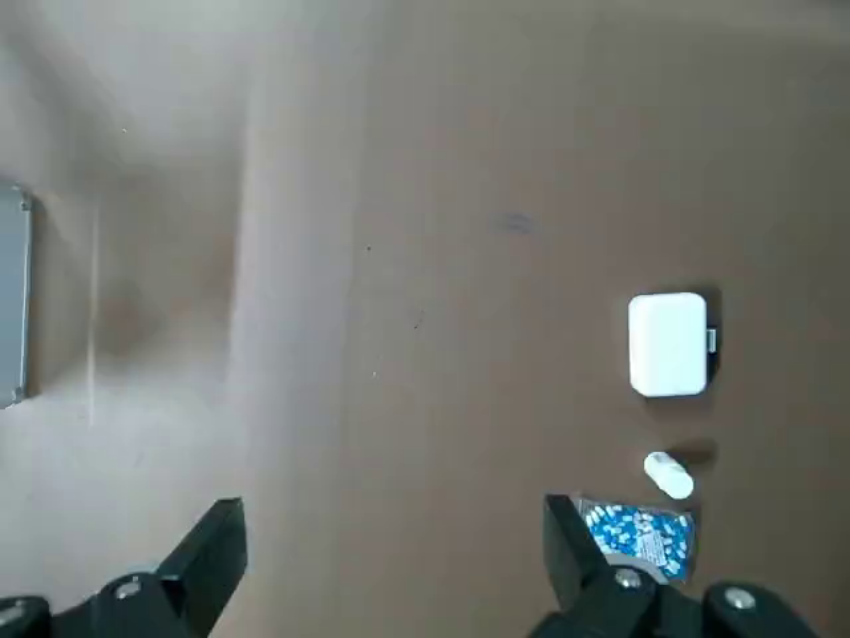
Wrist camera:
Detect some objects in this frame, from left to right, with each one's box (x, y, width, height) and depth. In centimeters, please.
- gray metal box: [0, 182, 32, 226]; 55.1 cm
- blue white packet: [574, 497, 122, 84]; 58.7 cm
- white power adapter: [628, 292, 88, 105]; 53.2 cm
- white cylinder: [644, 452, 51, 48]; 54.4 cm

